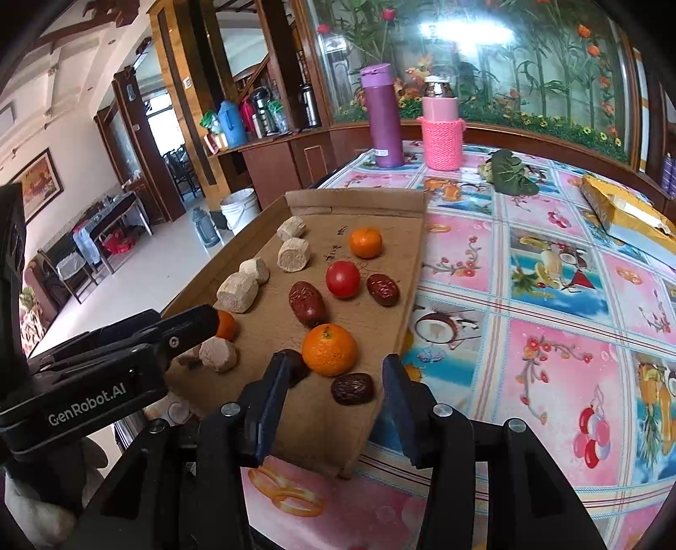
closer to viewer the wrinkly date at pixel [352, 388] vs the table at pixel [549, 262] - the wrinkly date
distance between pixel [217, 303] and the table at pixel [549, 262] - 36 centimetres
deeper of pixel [307, 495] and pixel [333, 90] - pixel [333, 90]
depth of pixel [217, 303] - 26 centimetres
depth of pixel [138, 361] - 7 centimetres
closer to camera (pixel [361, 412] vs pixel [262, 291]) - pixel [361, 412]
